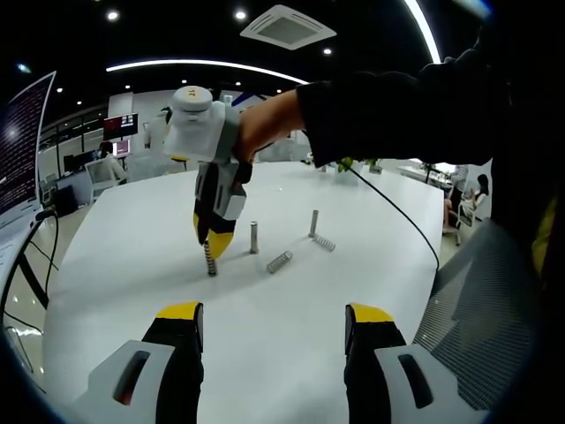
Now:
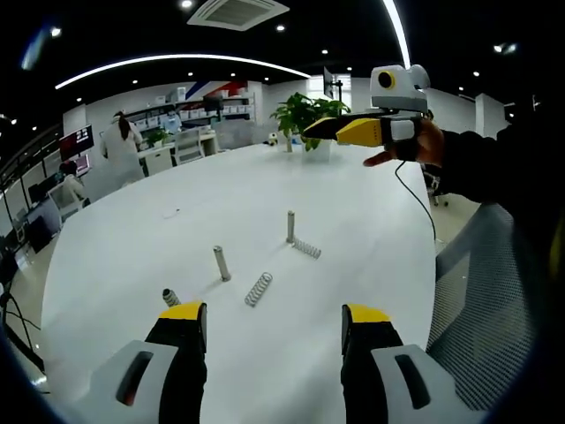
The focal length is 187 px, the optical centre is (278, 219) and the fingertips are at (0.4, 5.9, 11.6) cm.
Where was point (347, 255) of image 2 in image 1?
[357, 253]
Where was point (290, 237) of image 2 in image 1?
[311, 232]
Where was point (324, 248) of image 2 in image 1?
[338, 244]
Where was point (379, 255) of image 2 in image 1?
[385, 259]
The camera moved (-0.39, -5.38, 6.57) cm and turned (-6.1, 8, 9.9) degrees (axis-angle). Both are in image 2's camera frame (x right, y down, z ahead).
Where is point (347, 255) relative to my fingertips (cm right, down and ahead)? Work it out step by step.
Match in image 1: (357, 253)
Lens distortion: small
Without the rotation = (357, 253) rotated by (6.1, -8, -9.9) degrees = (330, 221)
Parallax in y = 221 - 255 = -34 px
Pixels from centre = 221 - 219 = 2 px
Depth = (focal length · move down - pixels from centre · move ahead) / parallax = (187 · (-5.38) - 2 · 6.57) / (-34) = (-1006.06 - 13.14) / (-34) = -1019.2 / (-34) = 30.0 cm
Right of the camera ≈ 11.7 cm
Down from the camera ≈ 6.1 cm
From the fingertips = (right, down, depth) - fingertips = (11.7, 6.1, 30.0) - (0.4, 5.9, 11.6) = (11.3, 0.2, 18.4) cm
If I closed now, would that point be between the fingertips? no
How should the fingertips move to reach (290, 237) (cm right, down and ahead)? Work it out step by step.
Match in image 1: (311, 232)
Lens distortion: small
Without the rotation = (311, 232) rotated by (6.1, -8, -9.9) degrees = (285, 209)
Parallax in y = 209 - 237 = -28 px
Pixels from centre = 209 - 219 = -10 px
Depth = (focal length · move down - pixels from centre · move ahead) / parallax = (187 · (-5.38) - (-10) · 6.57) / (-28) = (-1006.06 - (-65.7)) / (-28) = -940.36 / (-28) = 33.6 cm
Right of the camera ≈ 2.0 cm
Down from the camera ≈ 3.1 cm
From the fingertips = (right, down, depth) - fingertips = (2.0, 3.1, 33.6) - (0.4, 5.9, 11.6) = (1.6, -2.8, 22.0) cm
If I closed now, would that point be between the fingertips? no
